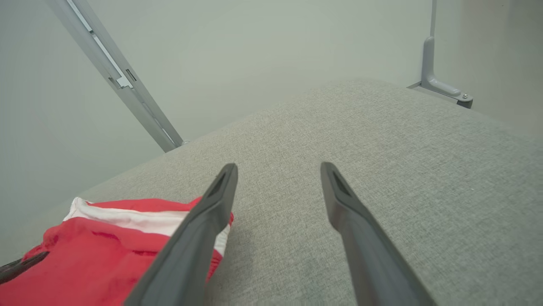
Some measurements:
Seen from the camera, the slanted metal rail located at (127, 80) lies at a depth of 54 centimetres.
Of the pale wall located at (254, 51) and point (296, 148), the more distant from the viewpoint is the pale wall located at (254, 51).
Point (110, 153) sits 62 centimetres from the camera.
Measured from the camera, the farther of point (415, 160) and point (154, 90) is point (154, 90).
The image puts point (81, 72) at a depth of 50 centimetres.
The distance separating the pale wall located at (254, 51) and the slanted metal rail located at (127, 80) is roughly 35 centimetres.
